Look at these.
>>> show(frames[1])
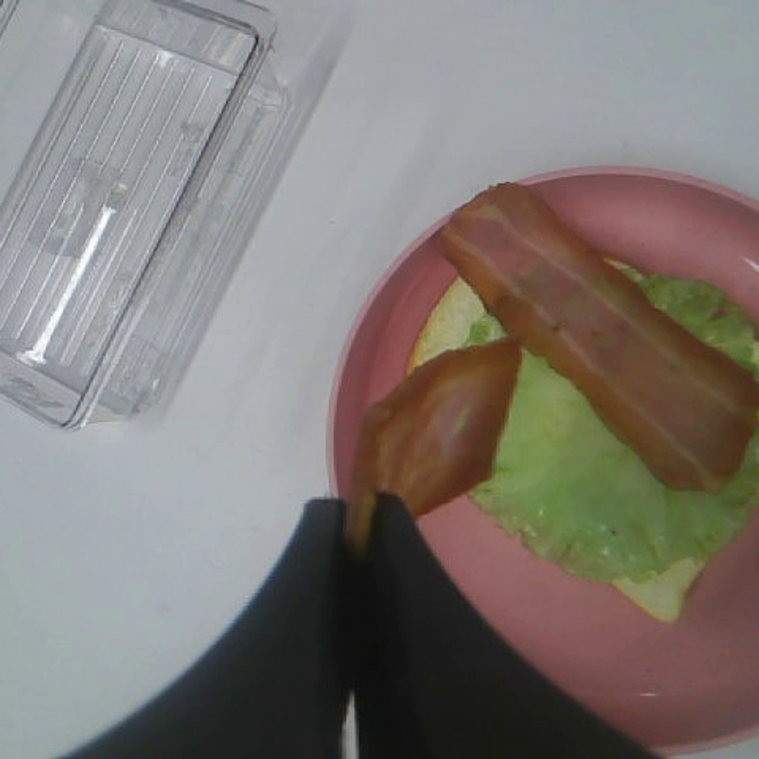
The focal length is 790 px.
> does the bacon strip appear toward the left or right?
right
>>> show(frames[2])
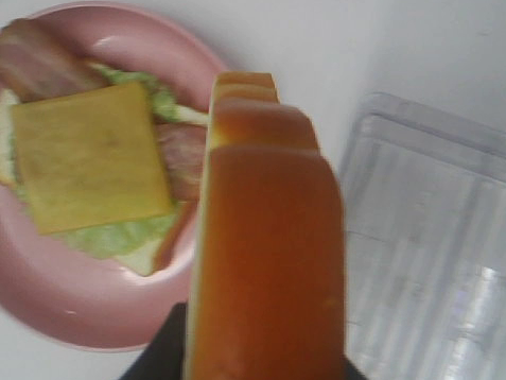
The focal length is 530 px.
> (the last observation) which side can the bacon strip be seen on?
left
